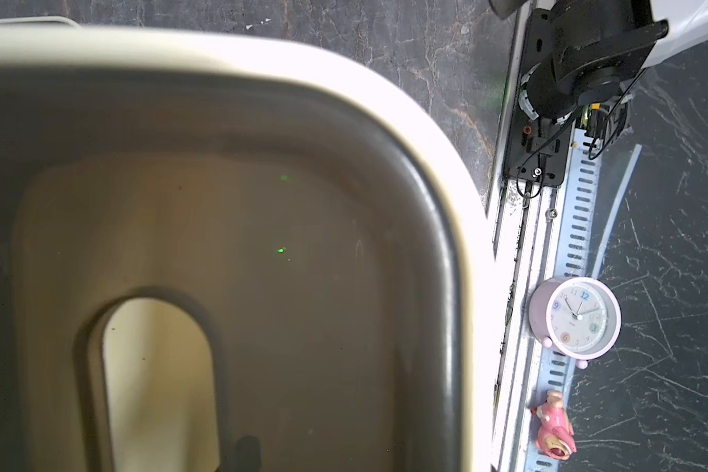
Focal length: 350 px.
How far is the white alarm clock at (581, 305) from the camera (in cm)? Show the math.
Real span ≈ 8.6 cm
Edge pixels: (555, 349), (597, 280)
Span in pixels = √((597 - 555)² + (349 - 280)²) = 81 px
Depth = focal length × real span / span in pixels = 350 × 8.6 / 81 = 37.2 cm
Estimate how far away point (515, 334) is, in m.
0.41
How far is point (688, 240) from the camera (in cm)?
42.8
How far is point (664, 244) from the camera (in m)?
0.43
